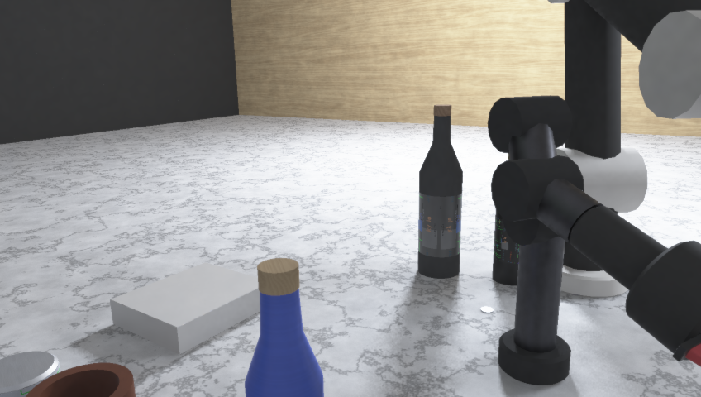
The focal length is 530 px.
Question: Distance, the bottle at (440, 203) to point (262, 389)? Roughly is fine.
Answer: roughly 0.58 m

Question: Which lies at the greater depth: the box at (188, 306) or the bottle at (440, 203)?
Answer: It would be the bottle.

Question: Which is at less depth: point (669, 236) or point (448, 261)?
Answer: Going with point (448, 261).

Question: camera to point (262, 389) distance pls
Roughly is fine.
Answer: Somewhere near 0.38 m.

